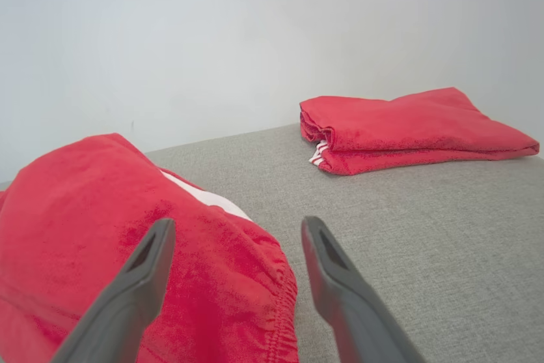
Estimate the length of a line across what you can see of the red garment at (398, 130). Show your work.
Actual size ≈ 20.3 cm
Edge pixels: (305, 137), (503, 124)
Size in pixels = √((503 - 305)² + (137 - 124)²) = 198 px
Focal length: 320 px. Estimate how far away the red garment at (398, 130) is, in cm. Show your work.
Depth = focal length · actual size / size in pixels = 320 · 20.3 / 198 = 32.8 cm
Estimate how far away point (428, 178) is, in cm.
28.2
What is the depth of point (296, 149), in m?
0.364
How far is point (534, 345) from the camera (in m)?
0.156
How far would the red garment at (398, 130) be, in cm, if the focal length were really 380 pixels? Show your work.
Depth = focal length · actual size / size in pixels = 380 · 20.3 / 198 = 39.0 cm
